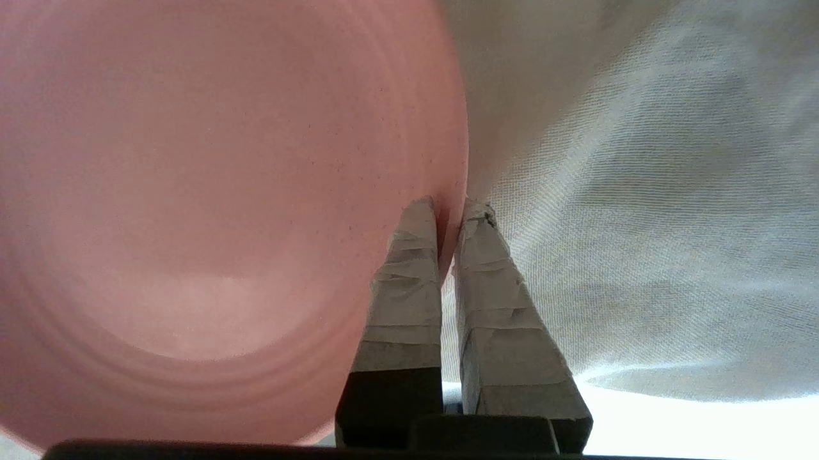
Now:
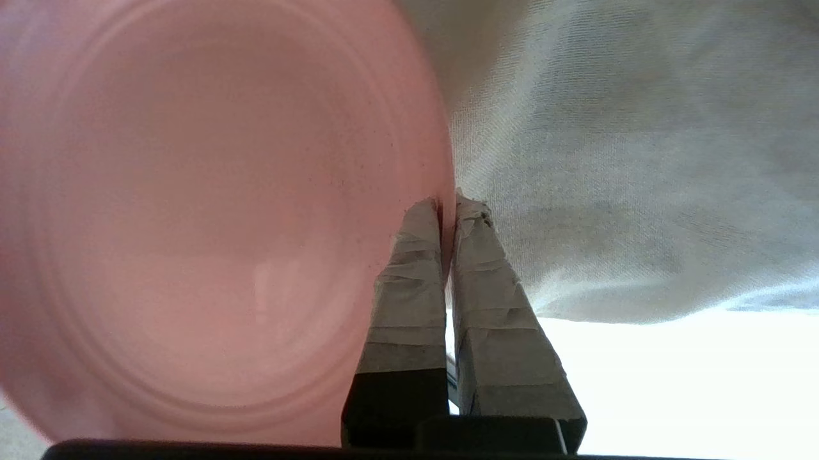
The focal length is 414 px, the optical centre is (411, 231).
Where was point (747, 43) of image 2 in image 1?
out of view
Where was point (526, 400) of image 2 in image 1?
on the gripper
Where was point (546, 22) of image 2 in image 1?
[614, 84]
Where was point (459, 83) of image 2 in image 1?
[505, 149]
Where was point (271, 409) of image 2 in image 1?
out of view
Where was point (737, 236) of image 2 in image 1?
out of view
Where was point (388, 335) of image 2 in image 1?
on the gripper
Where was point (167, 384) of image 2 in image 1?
out of view
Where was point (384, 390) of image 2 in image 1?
on the gripper
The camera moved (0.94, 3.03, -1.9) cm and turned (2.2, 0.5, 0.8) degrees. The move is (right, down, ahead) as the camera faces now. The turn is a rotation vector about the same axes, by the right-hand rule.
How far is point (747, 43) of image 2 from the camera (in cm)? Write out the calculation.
Same point in image 1: out of view, so can't triangulate
Depth ≈ 12.0 cm
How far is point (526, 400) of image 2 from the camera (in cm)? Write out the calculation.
Same point in image 1: it moves with the camera, so can't triangulate
Depth ≈ 6.8 cm
